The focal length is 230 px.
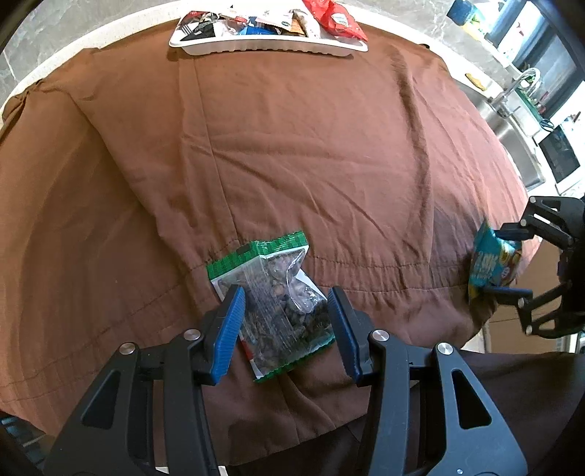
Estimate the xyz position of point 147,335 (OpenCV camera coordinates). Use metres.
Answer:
(-0.081, 0.057, 0.104)

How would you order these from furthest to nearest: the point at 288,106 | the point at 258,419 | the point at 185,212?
the point at 288,106 → the point at 185,212 → the point at 258,419

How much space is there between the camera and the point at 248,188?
0.148 m

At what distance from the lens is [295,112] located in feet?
0.596

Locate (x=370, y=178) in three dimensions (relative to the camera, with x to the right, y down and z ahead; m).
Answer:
(0.067, -0.048, 0.171)

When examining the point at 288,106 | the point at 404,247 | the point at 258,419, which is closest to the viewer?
the point at 258,419

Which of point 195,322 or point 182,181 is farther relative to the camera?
point 182,181

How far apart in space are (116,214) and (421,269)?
23.0 centimetres

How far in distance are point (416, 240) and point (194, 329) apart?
166 millimetres

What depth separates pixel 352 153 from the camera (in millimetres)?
177

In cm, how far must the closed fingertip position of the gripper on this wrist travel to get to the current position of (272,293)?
1.8

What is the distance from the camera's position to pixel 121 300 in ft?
0.356

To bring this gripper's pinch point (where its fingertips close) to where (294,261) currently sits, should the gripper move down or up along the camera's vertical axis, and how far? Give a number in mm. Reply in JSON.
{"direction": "up", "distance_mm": 22}

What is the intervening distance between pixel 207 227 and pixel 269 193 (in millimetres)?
47

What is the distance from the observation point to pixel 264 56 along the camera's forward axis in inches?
8.38

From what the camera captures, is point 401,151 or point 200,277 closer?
point 200,277

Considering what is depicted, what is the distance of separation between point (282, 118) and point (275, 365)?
7.26 inches

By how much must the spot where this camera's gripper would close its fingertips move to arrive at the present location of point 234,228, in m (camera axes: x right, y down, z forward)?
(-0.032, -0.040, 0.005)

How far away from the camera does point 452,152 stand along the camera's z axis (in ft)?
0.725

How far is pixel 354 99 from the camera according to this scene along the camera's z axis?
0.209 metres

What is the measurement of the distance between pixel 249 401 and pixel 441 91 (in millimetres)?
531

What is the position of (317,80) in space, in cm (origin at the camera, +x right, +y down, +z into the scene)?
(3.4, -17.8, 20.9)

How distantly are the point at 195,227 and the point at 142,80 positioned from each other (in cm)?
20.6

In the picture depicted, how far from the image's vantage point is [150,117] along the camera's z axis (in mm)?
153

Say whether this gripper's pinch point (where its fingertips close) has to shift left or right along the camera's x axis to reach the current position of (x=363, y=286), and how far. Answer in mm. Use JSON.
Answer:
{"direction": "right", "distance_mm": 50}

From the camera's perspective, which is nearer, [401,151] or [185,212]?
[185,212]

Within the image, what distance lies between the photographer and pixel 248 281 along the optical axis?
0.117 meters
